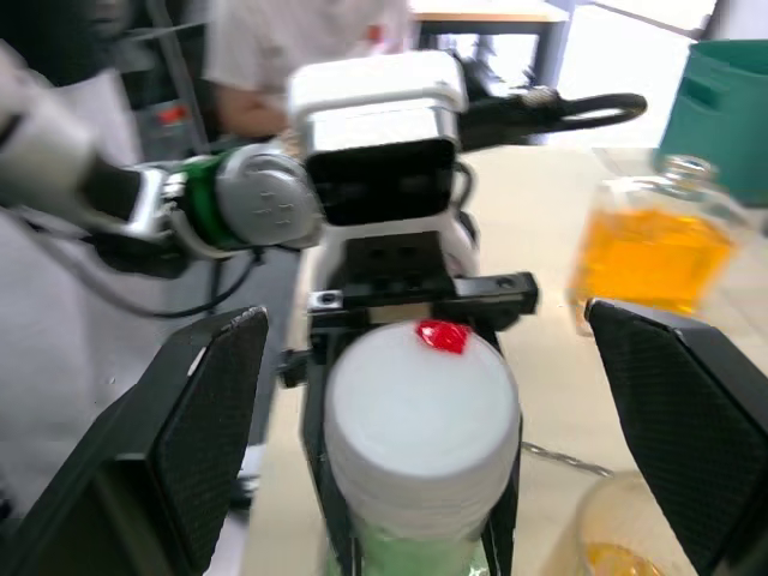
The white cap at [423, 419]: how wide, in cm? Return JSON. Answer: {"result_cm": 3.4}
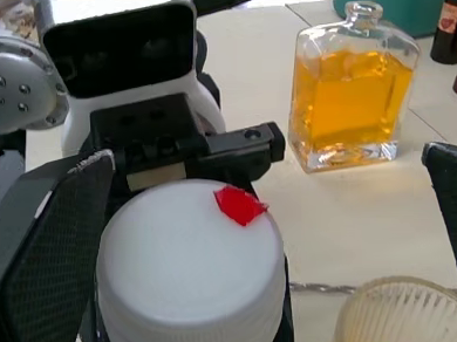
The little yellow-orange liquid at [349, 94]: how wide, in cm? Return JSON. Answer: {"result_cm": 9.1}
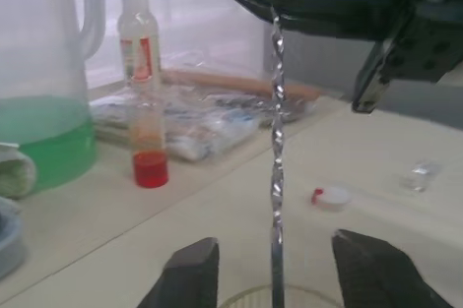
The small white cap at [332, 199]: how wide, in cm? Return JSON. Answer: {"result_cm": 3.6}
